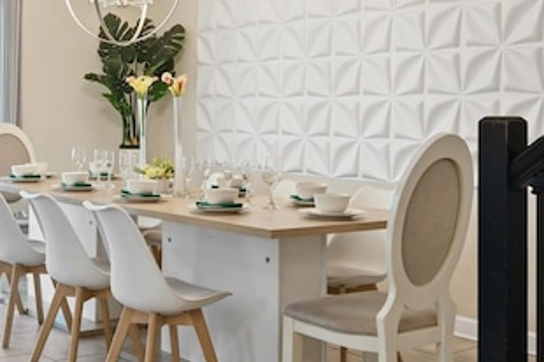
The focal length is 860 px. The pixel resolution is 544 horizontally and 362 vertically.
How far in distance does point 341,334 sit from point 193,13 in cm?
405

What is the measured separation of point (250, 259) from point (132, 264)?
0.53 metres

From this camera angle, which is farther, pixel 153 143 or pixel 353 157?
pixel 153 143

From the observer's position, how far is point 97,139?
7.08 m

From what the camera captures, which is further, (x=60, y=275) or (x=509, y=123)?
(x=60, y=275)

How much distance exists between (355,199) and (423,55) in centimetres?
116

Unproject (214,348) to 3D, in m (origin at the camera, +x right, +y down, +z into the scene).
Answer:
(-0.25, 0.72, 3.81)

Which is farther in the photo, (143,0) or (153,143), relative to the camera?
(153,143)

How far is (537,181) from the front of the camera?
180cm

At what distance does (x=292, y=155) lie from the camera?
18.7 ft

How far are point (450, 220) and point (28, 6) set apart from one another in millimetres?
4500

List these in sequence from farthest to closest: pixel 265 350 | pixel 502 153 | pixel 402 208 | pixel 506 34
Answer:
pixel 506 34
pixel 265 350
pixel 402 208
pixel 502 153

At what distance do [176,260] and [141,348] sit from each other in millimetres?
453

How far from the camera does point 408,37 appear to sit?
488 cm

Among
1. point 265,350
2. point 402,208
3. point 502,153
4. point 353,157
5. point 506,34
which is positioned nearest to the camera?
point 502,153

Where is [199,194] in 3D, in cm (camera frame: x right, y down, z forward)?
(-36, 6, 432)

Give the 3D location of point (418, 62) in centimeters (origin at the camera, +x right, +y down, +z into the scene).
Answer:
(82, -66, 483)

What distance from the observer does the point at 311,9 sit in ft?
18.1

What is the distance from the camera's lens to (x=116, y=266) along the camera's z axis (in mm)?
3330

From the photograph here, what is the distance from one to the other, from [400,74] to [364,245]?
1205mm

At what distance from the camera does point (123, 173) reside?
4499mm

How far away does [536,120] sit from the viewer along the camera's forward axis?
4292 millimetres

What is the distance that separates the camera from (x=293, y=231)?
310cm
